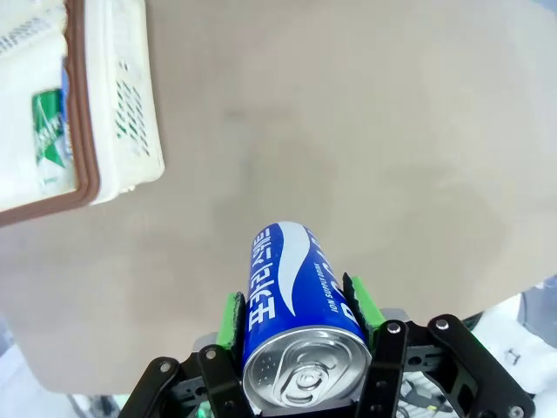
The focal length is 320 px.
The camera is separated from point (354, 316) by twelve centimetres.
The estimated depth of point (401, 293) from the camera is forty-six centimetres.
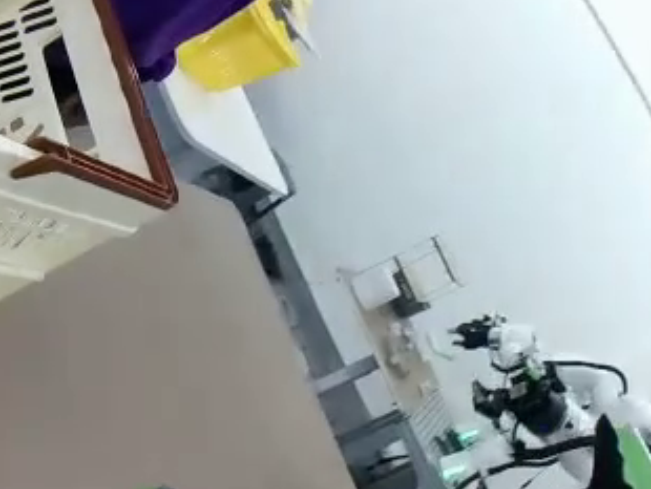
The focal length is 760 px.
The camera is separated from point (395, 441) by two hundred eighty-nine centimetres.
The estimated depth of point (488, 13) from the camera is four hundred fifty-two centimetres.
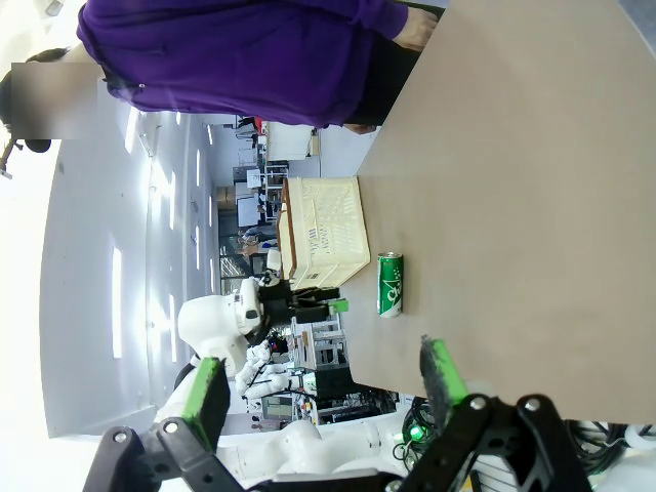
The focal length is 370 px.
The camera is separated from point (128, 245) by three hundred sixty-eight centimetres.
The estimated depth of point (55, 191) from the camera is two hundred eleven centimetres.
